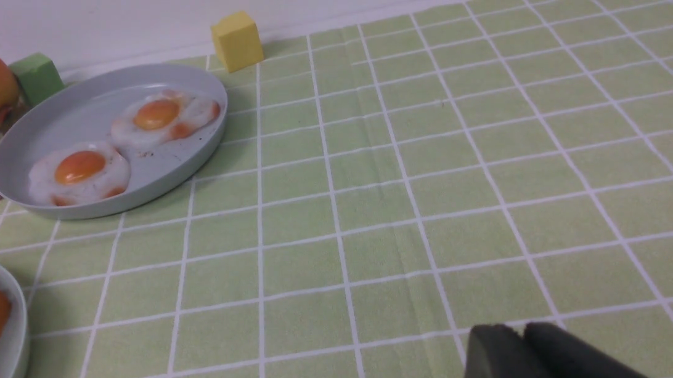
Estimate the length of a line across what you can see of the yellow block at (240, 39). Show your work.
True size ≈ 3.9 cm
Opposite edges: (215, 48), (258, 34)
Size in pixels = sqrt((258 - 215)^2 + (48 - 34)^2) = 45 px
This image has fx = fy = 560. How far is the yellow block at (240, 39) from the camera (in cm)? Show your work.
Depth = focal length * true size / size in pixels = 560 * 3.9 / 45 = 48.5 cm
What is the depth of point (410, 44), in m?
0.477
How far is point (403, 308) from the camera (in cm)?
28.4
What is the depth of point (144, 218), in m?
0.377
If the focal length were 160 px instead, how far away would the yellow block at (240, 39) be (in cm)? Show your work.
Depth = focal length * true size / size in pixels = 160 * 3.9 / 45 = 13.9 cm
